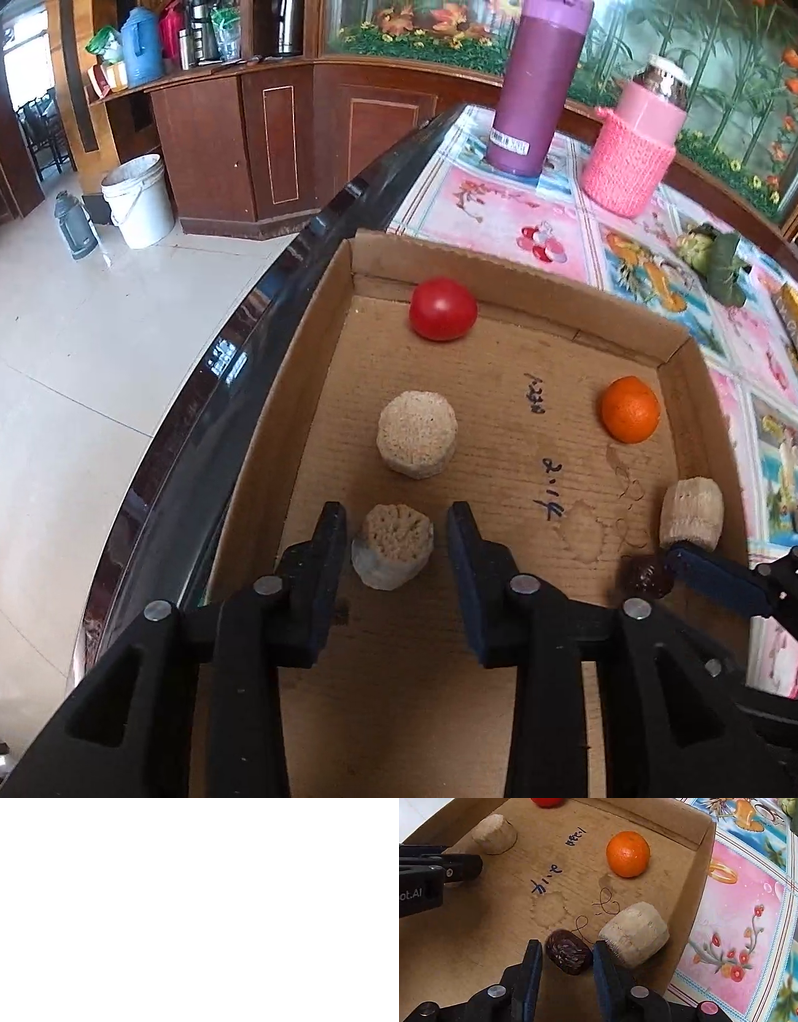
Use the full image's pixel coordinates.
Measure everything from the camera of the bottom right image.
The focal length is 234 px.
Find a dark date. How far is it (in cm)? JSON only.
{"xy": [569, 957], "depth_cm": 12.3}
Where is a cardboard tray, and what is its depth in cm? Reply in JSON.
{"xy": [694, 829], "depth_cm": 15.9}
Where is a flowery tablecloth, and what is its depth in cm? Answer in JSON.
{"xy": [759, 897], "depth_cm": 14.4}
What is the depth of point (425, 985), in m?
0.128
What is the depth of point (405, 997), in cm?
12.3
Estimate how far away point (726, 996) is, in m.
0.111
